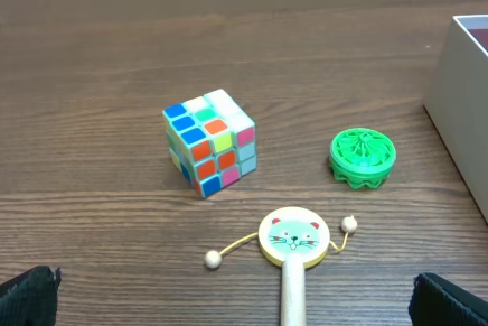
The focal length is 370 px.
In this image, would the colour cube at (208, 123) be right or left of the green wheel? Answer: Left
The gripper's maximum opening is 3 centimetres. Is the green wheel narrow enough to go between the fingers? Answer: No
Assuming the colour cube at (208, 123) stays put, should the cat-face rattle be carried down or up in the picture to reach it? Answer: Up
In the picture, would the colour cube at (208, 123) be moved right or left to get to the cat-face rattle? Answer: Right
To be placed on the cat-face rattle, does the green wheel have to go down or up in the frame? Answer: Down
